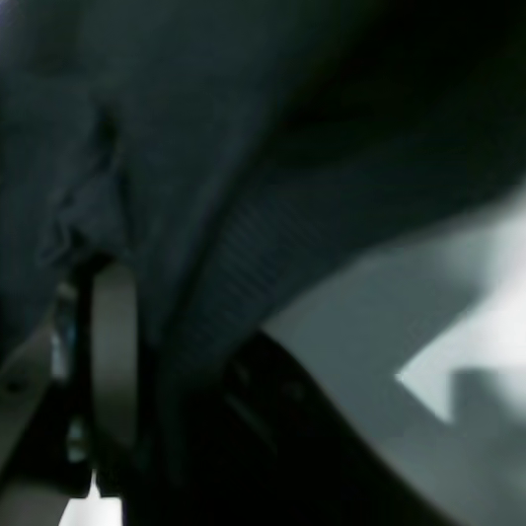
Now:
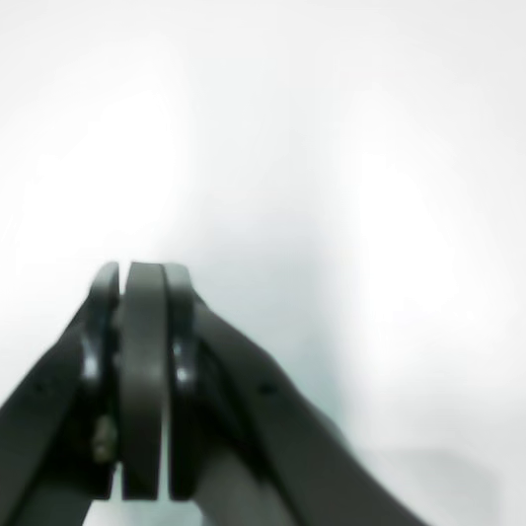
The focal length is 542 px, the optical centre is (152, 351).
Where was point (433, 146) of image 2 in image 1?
out of view
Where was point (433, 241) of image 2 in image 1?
out of view
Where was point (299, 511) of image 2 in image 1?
on the gripper
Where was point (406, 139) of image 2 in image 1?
out of view
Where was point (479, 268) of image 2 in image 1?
out of view
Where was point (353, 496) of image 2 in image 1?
on the gripper
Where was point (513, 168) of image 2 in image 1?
out of view
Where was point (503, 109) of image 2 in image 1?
out of view
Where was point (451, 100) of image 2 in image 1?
out of view
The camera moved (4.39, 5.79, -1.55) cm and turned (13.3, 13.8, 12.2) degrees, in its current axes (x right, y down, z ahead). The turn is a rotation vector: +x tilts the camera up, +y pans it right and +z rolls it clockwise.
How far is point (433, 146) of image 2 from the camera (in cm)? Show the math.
In image 1: out of view, so can't triangulate
Estimated depth ≈ 16.7 cm
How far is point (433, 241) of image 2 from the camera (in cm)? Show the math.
In image 1: out of view, so can't triangulate
Estimated depth ≈ 16.9 cm
